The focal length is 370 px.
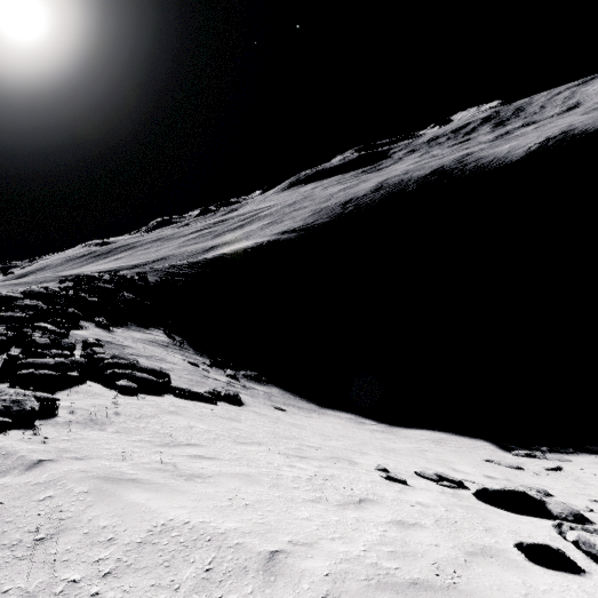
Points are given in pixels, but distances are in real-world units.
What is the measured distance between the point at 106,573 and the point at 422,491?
7.44 m

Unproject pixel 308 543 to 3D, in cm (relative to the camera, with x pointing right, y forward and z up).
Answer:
(11, 434, -297)

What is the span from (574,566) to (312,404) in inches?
700

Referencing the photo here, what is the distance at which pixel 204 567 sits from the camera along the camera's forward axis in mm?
3685

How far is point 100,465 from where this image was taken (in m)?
5.90

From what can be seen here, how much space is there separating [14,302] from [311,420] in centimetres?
1846

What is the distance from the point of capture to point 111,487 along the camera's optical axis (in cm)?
499

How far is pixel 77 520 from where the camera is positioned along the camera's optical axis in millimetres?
4314

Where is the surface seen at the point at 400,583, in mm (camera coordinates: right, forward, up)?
(1057, 3753, -2977)

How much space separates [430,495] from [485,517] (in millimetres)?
1267

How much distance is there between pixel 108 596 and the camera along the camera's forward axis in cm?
332

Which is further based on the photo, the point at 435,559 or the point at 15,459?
the point at 15,459

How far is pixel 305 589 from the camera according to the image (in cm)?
347

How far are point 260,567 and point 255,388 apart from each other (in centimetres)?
1806

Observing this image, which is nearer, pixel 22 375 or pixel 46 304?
pixel 22 375

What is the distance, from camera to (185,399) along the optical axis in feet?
46.6

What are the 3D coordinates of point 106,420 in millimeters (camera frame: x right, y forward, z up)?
(-4868, 9054, -3092)

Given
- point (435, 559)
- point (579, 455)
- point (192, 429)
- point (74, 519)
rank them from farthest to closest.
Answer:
point (579, 455) > point (192, 429) > point (435, 559) > point (74, 519)

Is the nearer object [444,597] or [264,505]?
[444,597]

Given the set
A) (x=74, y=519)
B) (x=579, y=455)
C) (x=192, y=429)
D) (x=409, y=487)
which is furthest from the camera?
(x=579, y=455)

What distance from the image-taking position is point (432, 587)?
382 cm

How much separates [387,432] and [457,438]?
421 centimetres

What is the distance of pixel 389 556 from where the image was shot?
4.44 m
